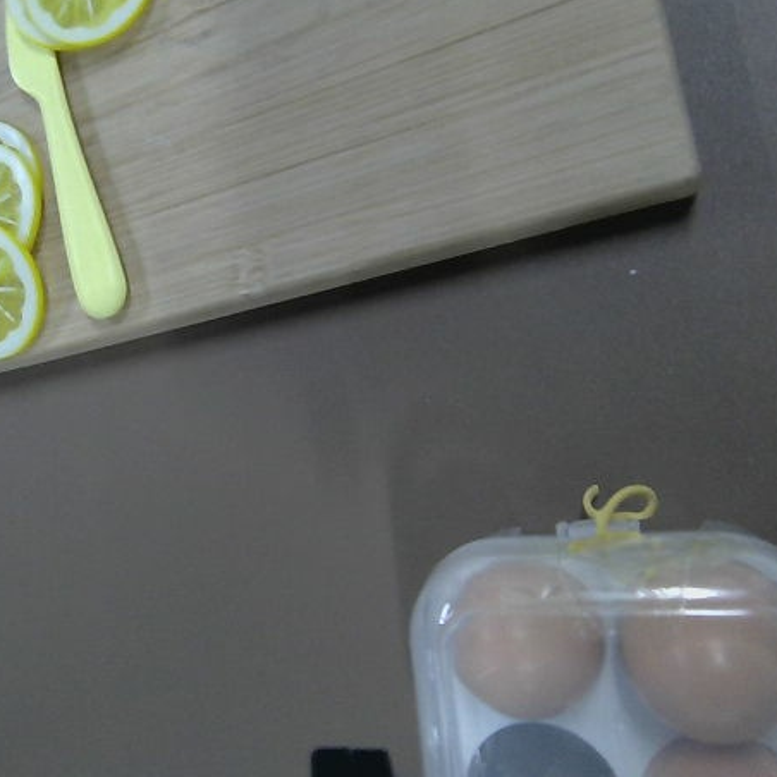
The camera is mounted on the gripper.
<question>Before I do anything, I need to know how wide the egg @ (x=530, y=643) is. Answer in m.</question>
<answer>The egg @ (x=530, y=643): about 0.040 m.</answer>
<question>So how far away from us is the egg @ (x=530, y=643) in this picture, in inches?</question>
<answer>About 8.5 in.</answer>
